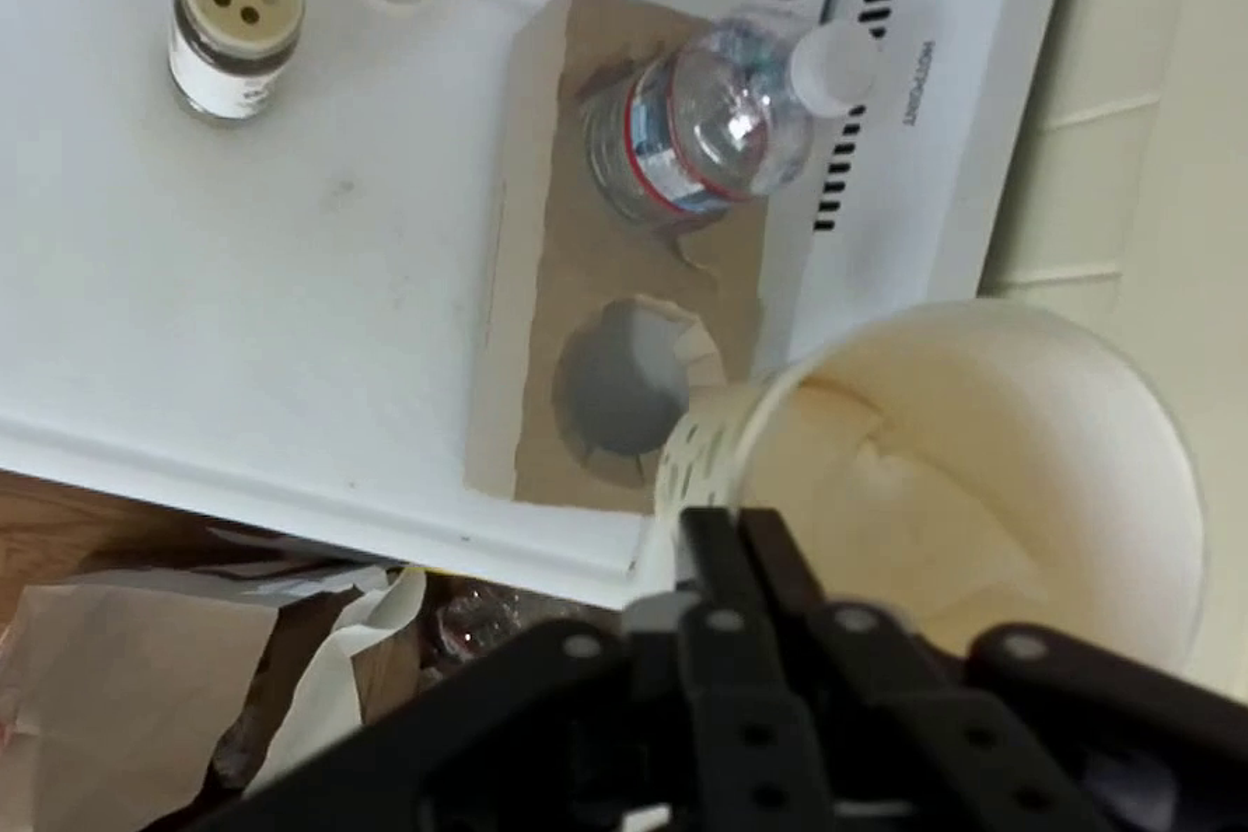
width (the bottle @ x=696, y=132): 6.1 centimeters.
